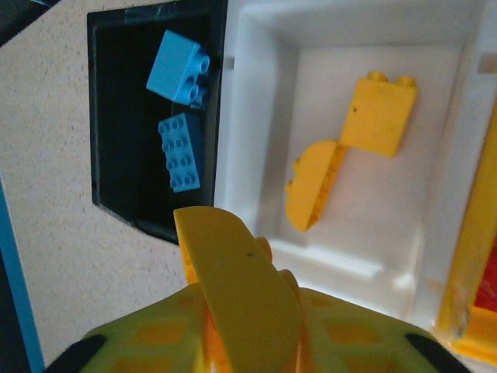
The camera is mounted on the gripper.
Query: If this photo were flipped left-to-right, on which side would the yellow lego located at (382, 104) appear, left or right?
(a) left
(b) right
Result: (a)
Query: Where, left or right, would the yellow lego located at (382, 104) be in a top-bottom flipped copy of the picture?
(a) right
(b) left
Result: (a)
